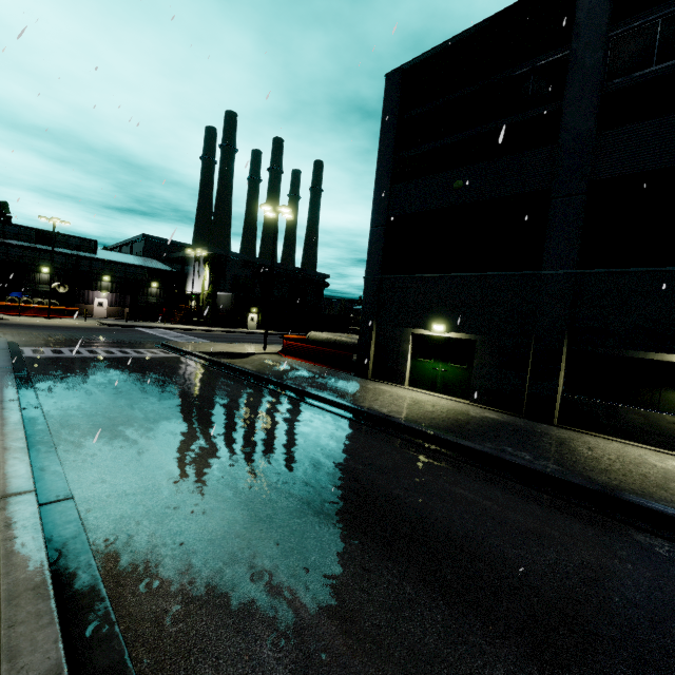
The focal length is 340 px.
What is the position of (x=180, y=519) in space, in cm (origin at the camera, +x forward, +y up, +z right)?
(451, -243, -209)

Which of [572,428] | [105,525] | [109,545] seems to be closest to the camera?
[109,545]

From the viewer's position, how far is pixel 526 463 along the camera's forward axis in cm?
705

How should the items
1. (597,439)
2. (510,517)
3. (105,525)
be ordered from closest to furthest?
(105,525) < (510,517) < (597,439)

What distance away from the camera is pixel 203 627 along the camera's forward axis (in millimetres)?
3021

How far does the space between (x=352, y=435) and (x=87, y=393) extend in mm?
7847

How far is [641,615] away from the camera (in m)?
3.67

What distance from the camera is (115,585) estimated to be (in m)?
3.36

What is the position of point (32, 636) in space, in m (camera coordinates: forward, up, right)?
(2.50, -2.22, -2.26)

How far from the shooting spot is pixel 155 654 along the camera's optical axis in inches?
108

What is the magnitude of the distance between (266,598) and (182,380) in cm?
1093

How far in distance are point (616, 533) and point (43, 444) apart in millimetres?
9803

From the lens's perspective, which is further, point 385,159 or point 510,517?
point 385,159

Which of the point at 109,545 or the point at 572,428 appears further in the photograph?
the point at 572,428

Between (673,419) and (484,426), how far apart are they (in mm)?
4867

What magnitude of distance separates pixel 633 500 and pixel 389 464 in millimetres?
4187

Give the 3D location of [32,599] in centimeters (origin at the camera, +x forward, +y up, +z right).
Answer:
(280, -217, -253)

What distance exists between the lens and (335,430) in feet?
28.9

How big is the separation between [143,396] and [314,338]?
1245cm

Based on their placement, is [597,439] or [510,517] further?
[597,439]

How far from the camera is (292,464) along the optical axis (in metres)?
6.53

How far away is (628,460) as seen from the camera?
28.0 ft

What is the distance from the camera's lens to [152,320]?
4950 cm
